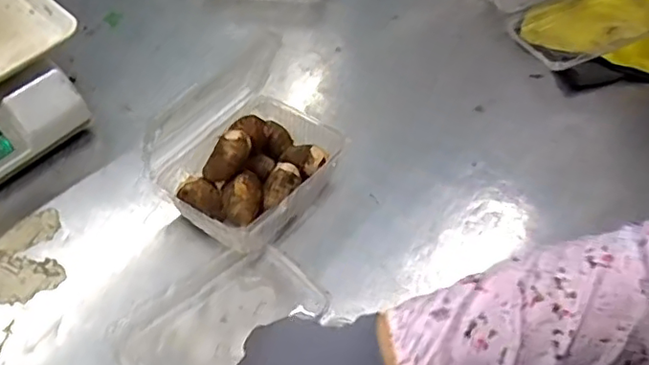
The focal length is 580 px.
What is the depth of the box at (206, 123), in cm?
57.6
